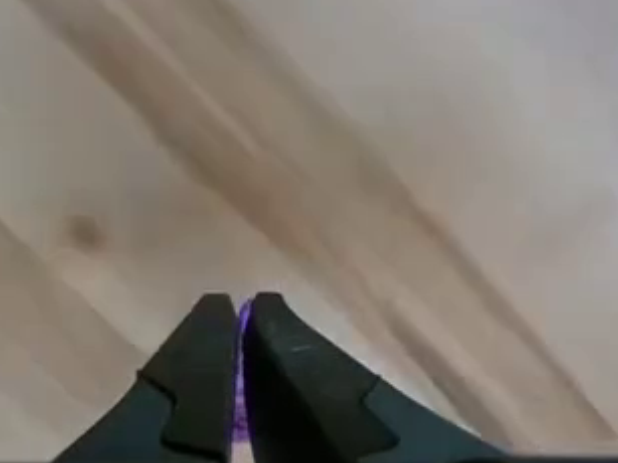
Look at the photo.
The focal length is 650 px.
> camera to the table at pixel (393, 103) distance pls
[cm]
12.1 cm
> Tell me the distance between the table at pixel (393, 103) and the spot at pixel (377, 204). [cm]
1.9 cm
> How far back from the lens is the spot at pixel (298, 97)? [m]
0.118 m
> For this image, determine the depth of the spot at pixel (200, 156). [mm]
117 mm
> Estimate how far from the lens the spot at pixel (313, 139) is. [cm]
12.0 cm
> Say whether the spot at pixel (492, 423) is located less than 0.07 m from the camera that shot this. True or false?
false
